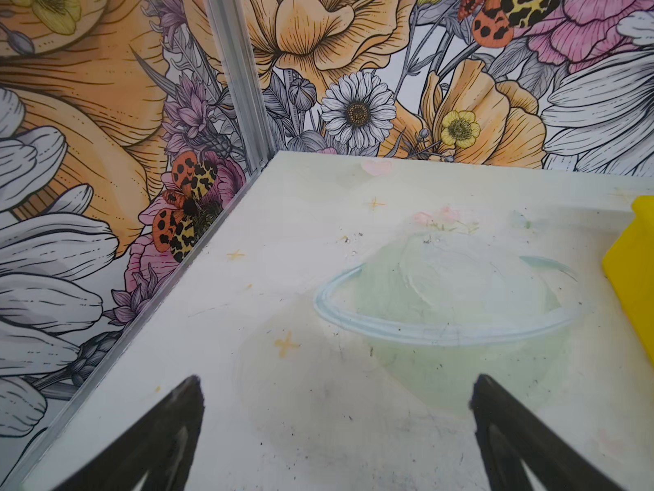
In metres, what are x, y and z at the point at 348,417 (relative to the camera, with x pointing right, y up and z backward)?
(0.018, -0.124, -0.216)

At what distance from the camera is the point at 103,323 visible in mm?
319

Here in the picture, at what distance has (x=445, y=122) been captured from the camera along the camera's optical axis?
43.3 cm

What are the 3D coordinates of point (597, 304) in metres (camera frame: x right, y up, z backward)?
(0.260, -0.052, -0.252)

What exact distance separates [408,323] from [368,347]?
0.150 feet

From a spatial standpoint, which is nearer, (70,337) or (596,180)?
(70,337)

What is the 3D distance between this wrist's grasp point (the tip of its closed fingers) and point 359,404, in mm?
146

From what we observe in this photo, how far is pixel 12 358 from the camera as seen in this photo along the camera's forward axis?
0.25 metres

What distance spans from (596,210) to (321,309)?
1.217 ft

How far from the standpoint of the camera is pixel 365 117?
468mm

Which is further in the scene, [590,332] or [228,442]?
[590,332]

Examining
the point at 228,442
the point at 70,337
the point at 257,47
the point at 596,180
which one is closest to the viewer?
the point at 228,442

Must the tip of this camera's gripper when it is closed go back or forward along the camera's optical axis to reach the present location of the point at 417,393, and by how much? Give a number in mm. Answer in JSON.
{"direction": "forward", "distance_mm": 127}

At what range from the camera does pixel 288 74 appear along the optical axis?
18.13 inches

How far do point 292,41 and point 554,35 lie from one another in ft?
1.17

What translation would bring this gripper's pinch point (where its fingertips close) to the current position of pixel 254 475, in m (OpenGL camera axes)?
(-0.054, -0.102, -0.105)

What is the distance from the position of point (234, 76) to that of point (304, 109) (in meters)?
0.12

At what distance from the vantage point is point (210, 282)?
323 mm

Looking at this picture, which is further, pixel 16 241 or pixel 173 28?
pixel 173 28

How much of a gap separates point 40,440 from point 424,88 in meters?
0.59

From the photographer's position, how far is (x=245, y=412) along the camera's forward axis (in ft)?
0.75

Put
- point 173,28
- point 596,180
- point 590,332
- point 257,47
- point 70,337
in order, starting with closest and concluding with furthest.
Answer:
point 590,332 → point 70,337 → point 173,28 → point 596,180 → point 257,47

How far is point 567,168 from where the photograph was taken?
419mm

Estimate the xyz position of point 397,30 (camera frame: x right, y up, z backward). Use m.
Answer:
(0.101, 0.282, -0.375)

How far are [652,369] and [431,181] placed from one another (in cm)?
29.1

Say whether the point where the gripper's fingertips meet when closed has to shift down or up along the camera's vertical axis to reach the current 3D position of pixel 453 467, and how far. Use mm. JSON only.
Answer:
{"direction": "down", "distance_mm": 94}

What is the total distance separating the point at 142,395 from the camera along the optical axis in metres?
0.25
